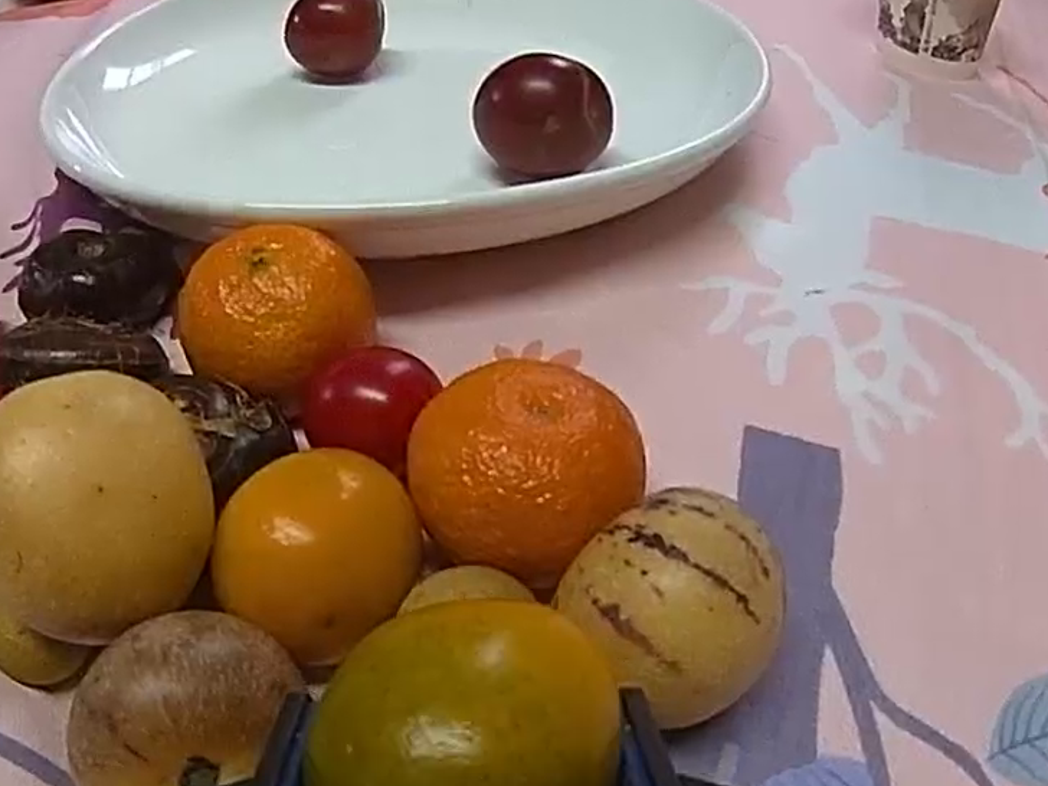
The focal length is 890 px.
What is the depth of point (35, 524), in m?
0.125
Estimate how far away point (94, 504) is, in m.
0.128
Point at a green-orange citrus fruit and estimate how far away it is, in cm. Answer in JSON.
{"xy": [464, 759], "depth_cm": 9.5}
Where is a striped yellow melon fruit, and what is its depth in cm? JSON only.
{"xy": [672, 605], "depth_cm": 13.1}
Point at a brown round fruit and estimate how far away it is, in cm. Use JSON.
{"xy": [183, 744], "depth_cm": 12.1}
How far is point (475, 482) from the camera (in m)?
0.156
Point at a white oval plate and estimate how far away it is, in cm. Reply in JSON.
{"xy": [252, 130], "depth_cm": 29.3}
